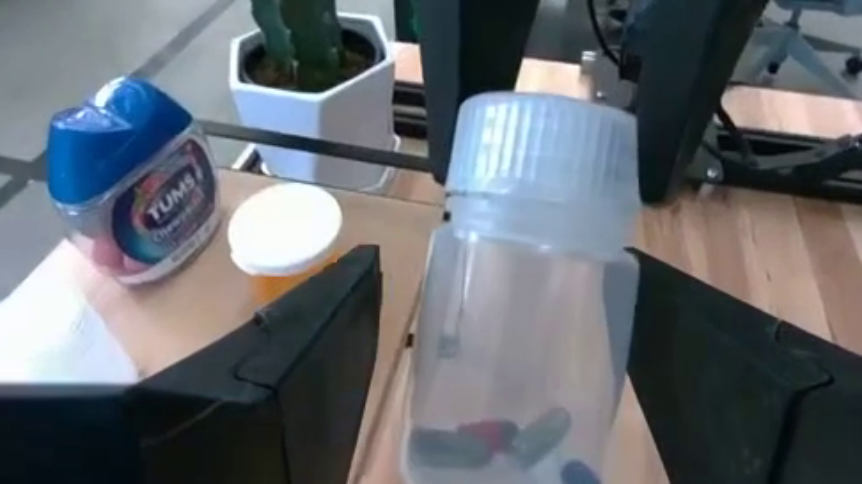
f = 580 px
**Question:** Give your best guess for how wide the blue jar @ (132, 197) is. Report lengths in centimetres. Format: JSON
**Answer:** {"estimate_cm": 7.2}

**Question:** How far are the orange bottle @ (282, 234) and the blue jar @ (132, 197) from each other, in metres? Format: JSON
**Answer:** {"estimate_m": 0.077}

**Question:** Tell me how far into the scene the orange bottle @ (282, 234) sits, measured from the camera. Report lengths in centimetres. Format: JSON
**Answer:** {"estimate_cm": 22.9}

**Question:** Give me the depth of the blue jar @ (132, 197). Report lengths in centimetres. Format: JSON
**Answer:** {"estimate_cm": 25.0}

